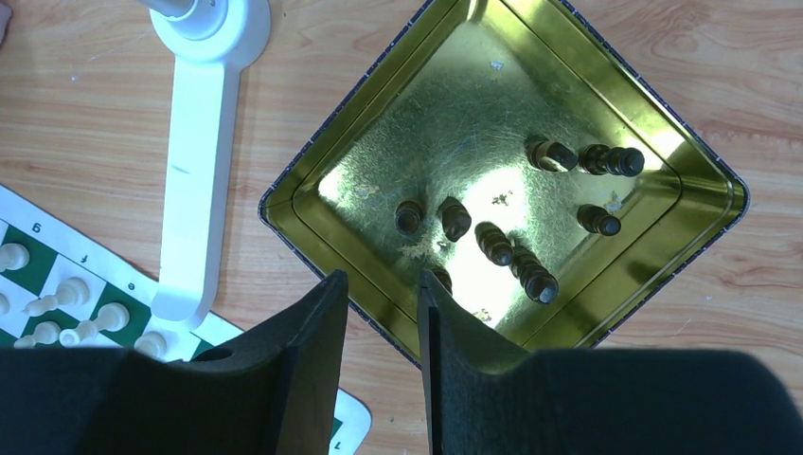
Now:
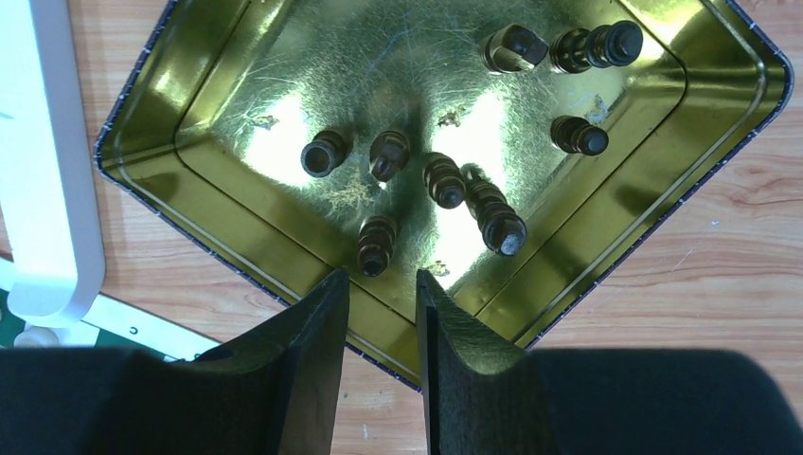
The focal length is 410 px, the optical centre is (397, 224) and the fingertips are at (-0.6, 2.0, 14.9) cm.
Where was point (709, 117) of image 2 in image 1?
[697, 215]
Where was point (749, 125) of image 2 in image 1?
[722, 224]
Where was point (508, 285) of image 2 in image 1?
[538, 334]
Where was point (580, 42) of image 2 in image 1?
[601, 155]
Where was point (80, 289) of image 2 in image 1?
[202, 302]
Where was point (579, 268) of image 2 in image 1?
[594, 324]
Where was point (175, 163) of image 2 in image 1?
[291, 213]
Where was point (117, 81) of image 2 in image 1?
[258, 151]
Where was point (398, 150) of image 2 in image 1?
[467, 220]
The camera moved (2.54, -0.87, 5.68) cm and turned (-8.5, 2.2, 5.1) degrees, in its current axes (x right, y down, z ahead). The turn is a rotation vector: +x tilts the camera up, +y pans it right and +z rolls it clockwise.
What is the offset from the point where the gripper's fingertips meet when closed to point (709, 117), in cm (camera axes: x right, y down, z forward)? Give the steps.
Same point in image 1: (697, 215)
Lens distortion: small
Without the rotation = (697, 215) rotated by (8.5, -2.2, -5.1) degrees = (674, 129)
Shift in x = 674 - 709 = -35 px
Pixels from centre = 674 - 397 = 277 px
Depth = (focal length * move right - pixels from centre * move ahead) / shift = (410 * 2.54 - 277 * 5.68) / (-35) = (1041.4 - 1573.36) / (-35) = -531.96 / (-35) = 15.2 cm
Right of the camera: about 11.8 cm
Down from the camera: about -4.0 cm
From the fingertips = (right, down, depth) - fingertips = (11.8, -4.0, 15.2) - (-0.6, 2.0, 14.9) = (12.4, -6.0, 0.3) cm
Between the fingers? no
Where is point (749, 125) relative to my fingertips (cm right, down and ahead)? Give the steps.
Same point in image 1: (722, 224)
Lens distortion: small
Without the rotation = (722, 224) rotated by (8.5, -2.2, -5.1) degrees = (698, 136)
Shift in x = 698 - 749 = -51 px
Pixels from centre = 698 - 397 = 301 px
Depth = (focal length * move right - pixels from centre * move ahead) / shift = (410 * 2.54 - 301 * 5.68) / (-51) = (1041.4 - 1709.68) / (-51) = -668.28 / (-51) = 13.1 cm
Right of the camera: about 11.4 cm
Down from the camera: about -3.2 cm
From the fingertips = (right, down, depth) - fingertips = (11.4, -3.2, 13.1) - (-0.6, 2.0, 14.9) = (12.0, -5.2, -1.8) cm
Between the fingers? no
